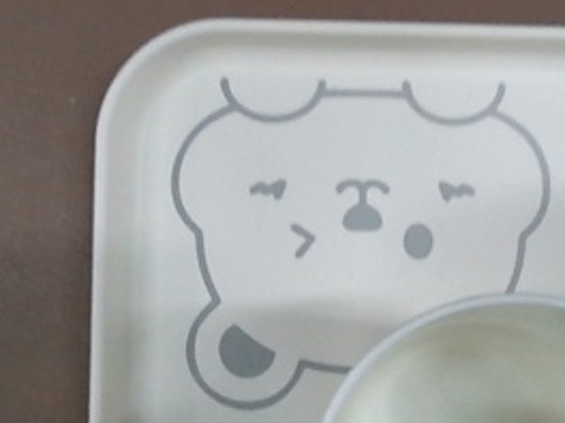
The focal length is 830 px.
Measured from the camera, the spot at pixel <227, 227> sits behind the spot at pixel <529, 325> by 4.2 cm.
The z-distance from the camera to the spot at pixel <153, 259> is 23.1 cm.
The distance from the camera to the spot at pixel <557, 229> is 22.4 cm.
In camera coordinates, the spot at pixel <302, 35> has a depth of 22.7 cm.
